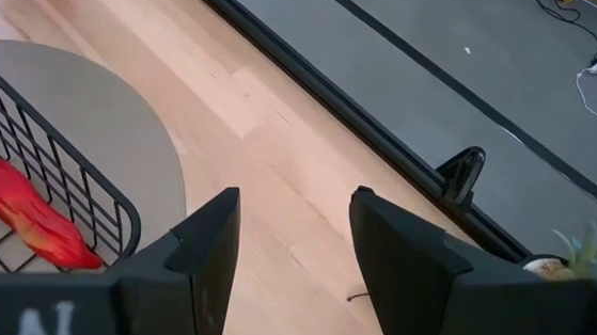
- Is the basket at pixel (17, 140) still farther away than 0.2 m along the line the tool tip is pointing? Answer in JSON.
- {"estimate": false}
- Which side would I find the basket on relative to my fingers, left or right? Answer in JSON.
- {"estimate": "left"}
